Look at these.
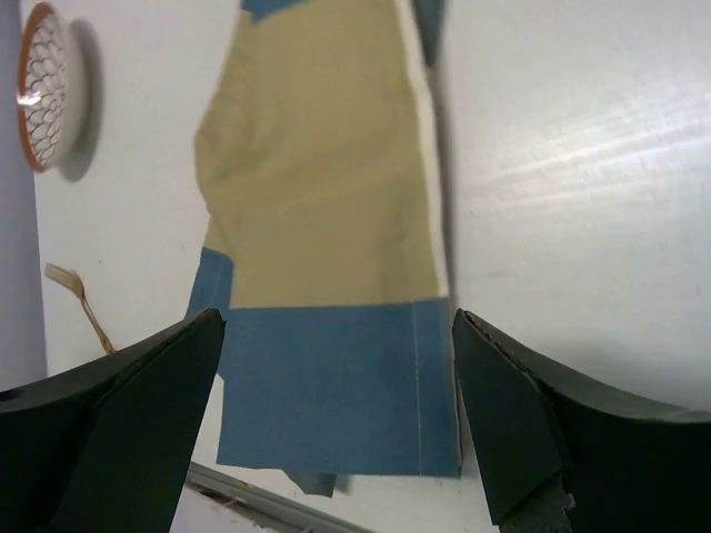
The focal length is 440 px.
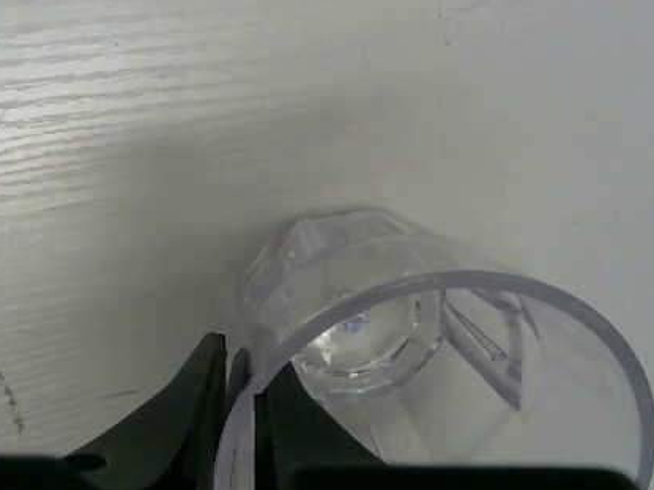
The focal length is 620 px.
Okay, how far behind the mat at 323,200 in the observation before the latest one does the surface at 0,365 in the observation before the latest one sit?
Estimated 0.414 meters.

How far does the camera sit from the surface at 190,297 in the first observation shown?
That's 0.398 meters.

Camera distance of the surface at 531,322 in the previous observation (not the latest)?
Around 0.207 meters.

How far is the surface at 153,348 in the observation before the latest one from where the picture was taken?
It's 0.105 meters away.

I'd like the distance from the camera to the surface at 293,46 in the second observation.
The surface at 293,46 in the second observation sits about 0.191 meters away.

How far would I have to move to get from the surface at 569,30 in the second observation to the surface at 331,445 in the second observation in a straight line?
I'd say 0.189 meters.

